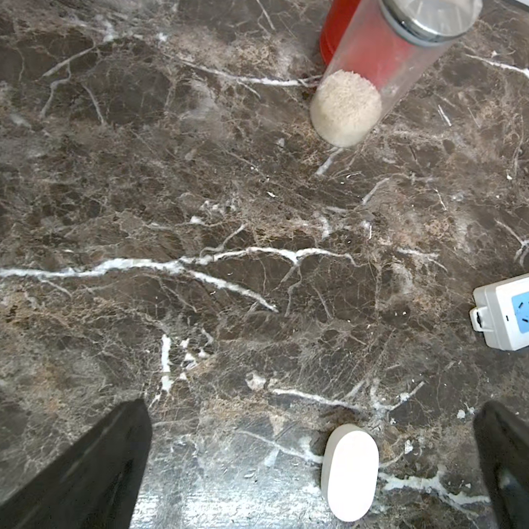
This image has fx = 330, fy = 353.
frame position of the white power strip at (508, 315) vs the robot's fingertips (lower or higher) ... higher
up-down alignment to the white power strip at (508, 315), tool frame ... down: 0.123 meters
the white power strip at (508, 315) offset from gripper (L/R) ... right: 0.192 meters
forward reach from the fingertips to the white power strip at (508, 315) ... 0.188 meters
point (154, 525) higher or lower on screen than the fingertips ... lower
